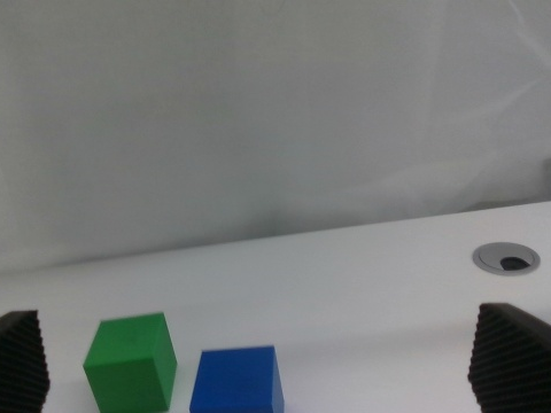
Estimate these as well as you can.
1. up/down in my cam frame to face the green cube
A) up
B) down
B
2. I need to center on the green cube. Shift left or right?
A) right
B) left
B
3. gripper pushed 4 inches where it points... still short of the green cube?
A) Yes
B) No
A
